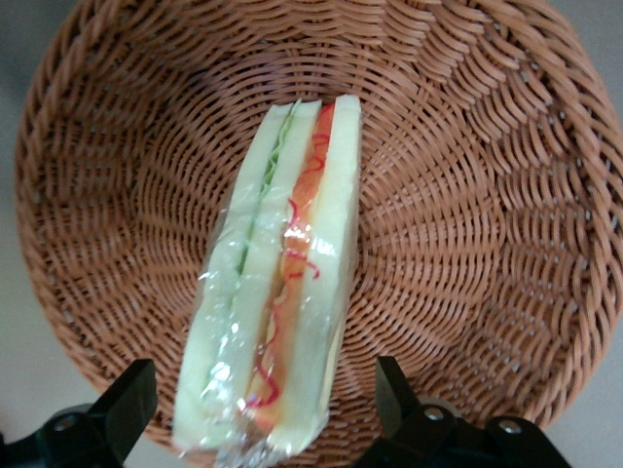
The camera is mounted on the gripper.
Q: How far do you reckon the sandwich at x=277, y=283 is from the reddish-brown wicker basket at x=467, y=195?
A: I get 11.6 centimetres.
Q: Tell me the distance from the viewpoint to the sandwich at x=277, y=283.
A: Its depth is about 13.6 centimetres.
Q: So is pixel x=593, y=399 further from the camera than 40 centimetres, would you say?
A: no
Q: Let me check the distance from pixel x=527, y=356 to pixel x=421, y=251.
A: Best guess: 7.3 centimetres.
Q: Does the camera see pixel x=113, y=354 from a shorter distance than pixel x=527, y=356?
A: no
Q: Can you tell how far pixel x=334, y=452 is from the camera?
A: 23.2 centimetres or so.
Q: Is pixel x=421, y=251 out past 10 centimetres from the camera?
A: yes
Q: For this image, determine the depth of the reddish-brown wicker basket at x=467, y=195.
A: Approximately 19.4 centimetres.
